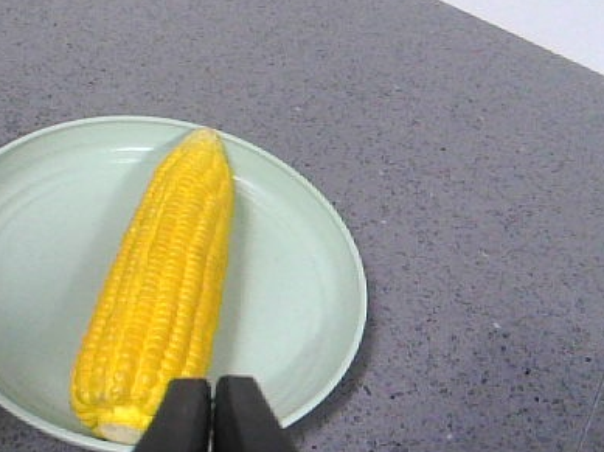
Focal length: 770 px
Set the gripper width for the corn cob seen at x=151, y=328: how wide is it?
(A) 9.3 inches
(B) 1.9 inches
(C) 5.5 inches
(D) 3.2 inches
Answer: (B)
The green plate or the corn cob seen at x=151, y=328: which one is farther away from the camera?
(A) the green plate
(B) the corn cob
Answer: (A)
